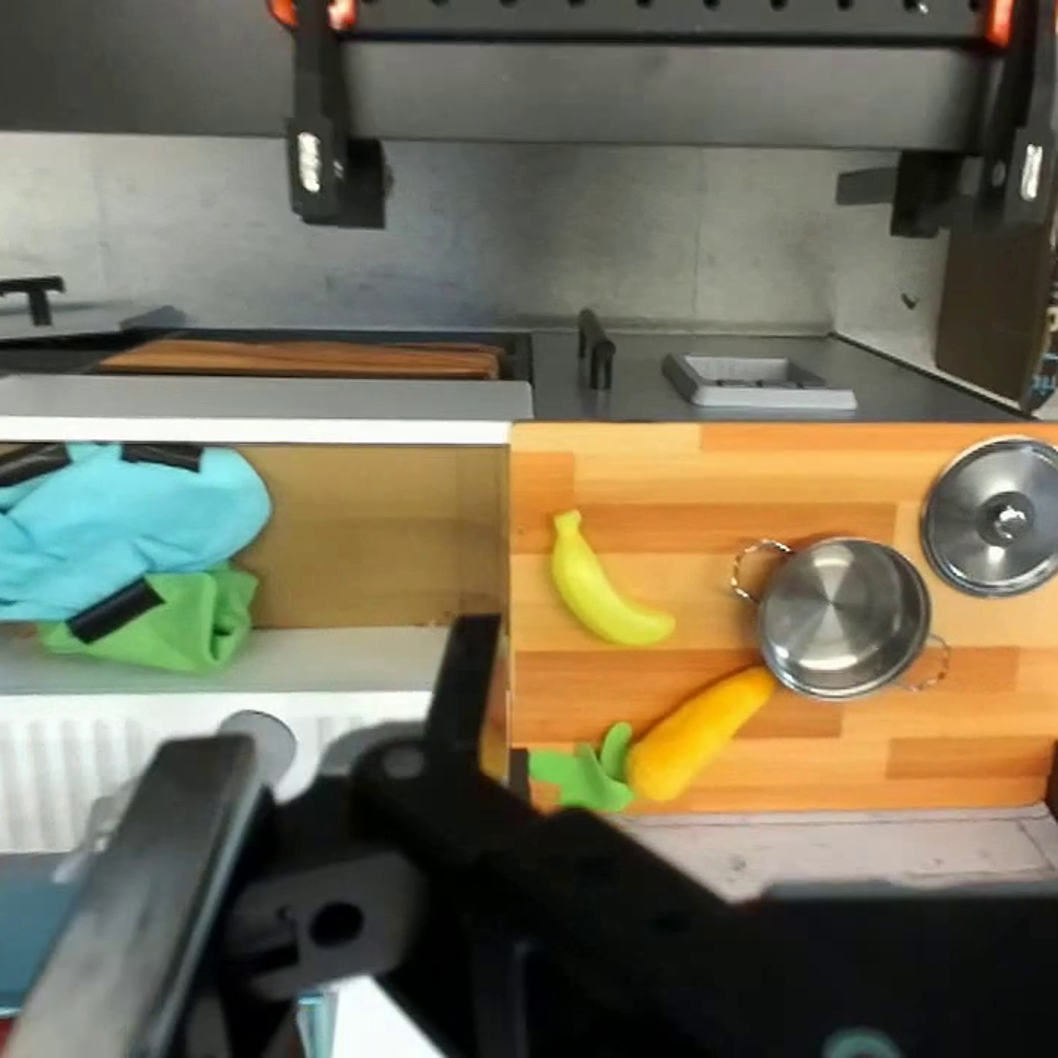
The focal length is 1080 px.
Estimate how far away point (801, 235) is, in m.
1.162
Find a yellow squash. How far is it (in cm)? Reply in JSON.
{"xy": [701, 733], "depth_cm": 63.1}
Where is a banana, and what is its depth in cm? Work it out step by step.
Pixel: (598, 588)
Edge pixels: (553, 538), (648, 645)
Size in pixels = √((648 − 553)² + (645 − 538)²) = 143 px
Actual size ≈ 8.0 cm
Depth = focal length × actual size / size in pixels = 1080 × 8.0 / 143 = 60.4 cm
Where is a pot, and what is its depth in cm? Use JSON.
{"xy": [845, 617], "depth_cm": 63.6}
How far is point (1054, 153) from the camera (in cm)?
42.4
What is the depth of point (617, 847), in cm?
9.2
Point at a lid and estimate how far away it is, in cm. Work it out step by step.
Pixel: (973, 506)
Edge pixels: (1003, 440), (1003, 597)
Size in pixels = 597 − 440 = 157 px
Actual size ≈ 9.3 cm
Depth = focal length × actual size / size in pixels = 1080 × 9.3 / 157 = 64.0 cm
